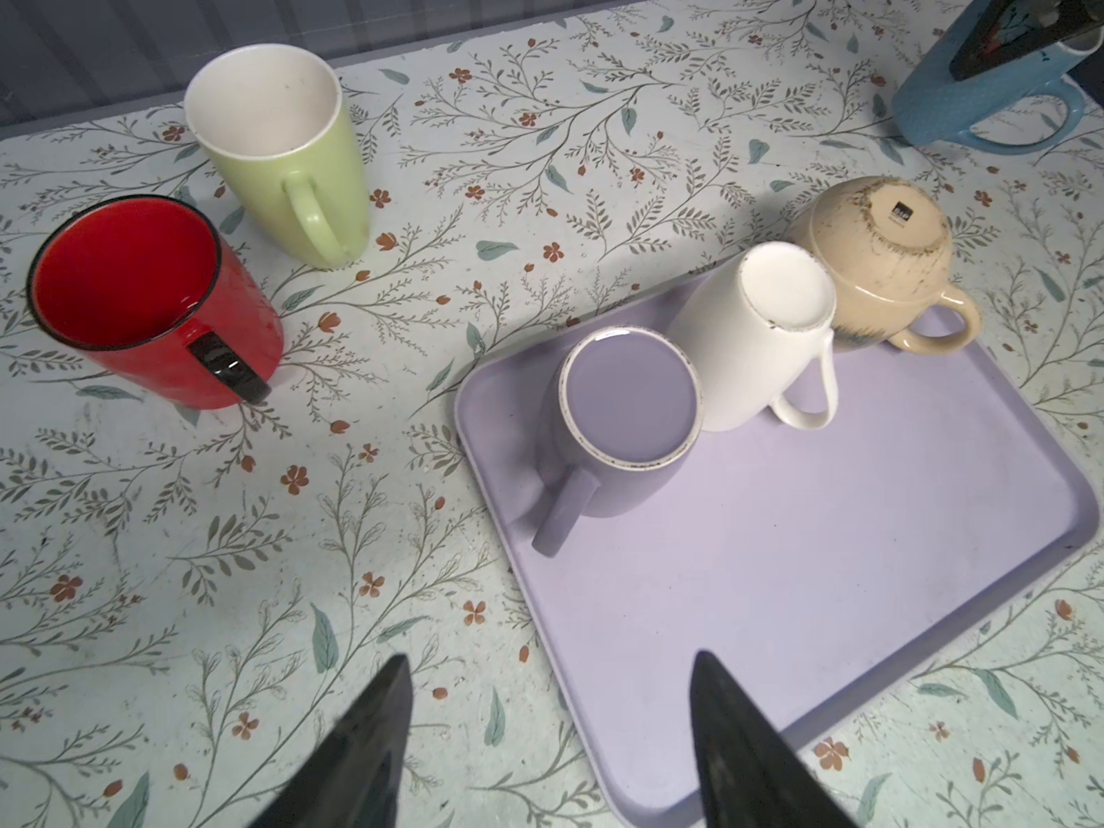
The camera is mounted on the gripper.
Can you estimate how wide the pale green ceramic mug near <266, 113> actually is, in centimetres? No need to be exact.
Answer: 8 centimetres or so.
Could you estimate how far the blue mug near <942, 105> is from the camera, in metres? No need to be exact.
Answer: It's about 0.38 metres away.
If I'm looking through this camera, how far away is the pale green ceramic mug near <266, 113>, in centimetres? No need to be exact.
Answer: 29 centimetres.
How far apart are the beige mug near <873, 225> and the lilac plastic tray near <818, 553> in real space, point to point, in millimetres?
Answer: About 191 millimetres.
